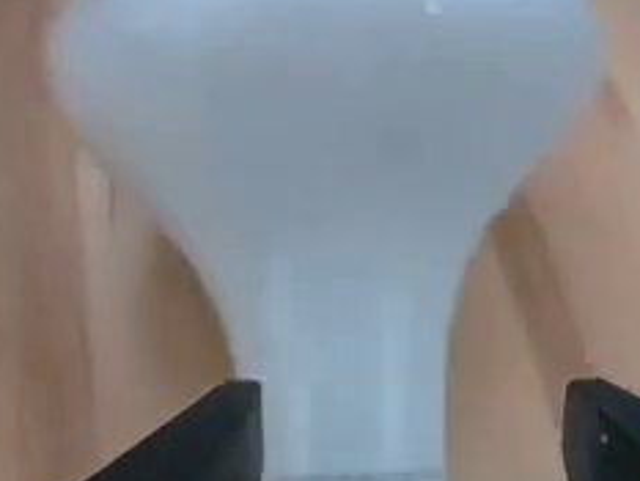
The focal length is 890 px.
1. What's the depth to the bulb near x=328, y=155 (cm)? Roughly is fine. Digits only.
14
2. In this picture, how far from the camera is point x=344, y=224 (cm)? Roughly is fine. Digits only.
14
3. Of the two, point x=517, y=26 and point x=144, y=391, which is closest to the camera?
point x=517, y=26
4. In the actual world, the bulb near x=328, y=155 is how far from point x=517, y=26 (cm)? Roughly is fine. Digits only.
4
